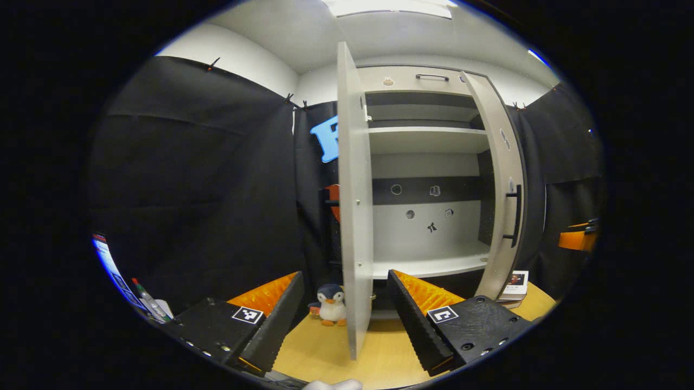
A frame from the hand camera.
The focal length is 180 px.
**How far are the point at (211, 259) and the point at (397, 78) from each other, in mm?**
1044 millimeters

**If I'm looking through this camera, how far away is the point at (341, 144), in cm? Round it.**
19 centimeters

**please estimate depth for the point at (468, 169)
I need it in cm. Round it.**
60 centimeters

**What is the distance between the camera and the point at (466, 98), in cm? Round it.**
37 centimeters

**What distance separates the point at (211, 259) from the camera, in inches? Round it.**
21 inches

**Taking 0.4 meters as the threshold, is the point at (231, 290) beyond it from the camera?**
Yes

